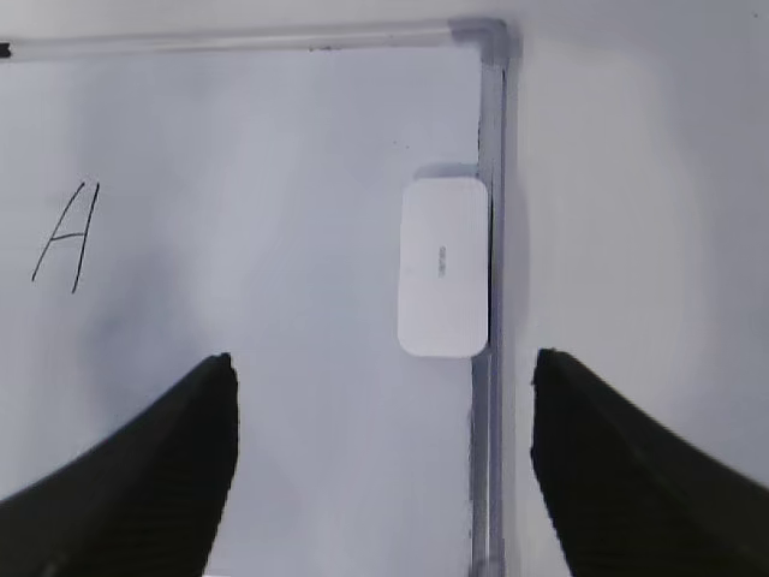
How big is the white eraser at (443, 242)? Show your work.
Physical span: about 12.9 cm
Edges: (442, 356), (444, 178)
Span in pixels = sqrt((444 - 442)^2 + (356 - 178)^2) = 178 px
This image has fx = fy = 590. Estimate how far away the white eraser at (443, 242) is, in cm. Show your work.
Depth = focal length * physical span / span in pixels = 590 * 12.9 / 178 = 42.8 cm
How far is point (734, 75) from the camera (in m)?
0.45
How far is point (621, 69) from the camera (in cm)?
46.2
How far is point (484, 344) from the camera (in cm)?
39.6
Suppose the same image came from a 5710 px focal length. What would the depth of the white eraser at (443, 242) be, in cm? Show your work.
Depth = focal length * physical span / span in pixels = 5710 * 12.9 / 178 = 413.8 cm
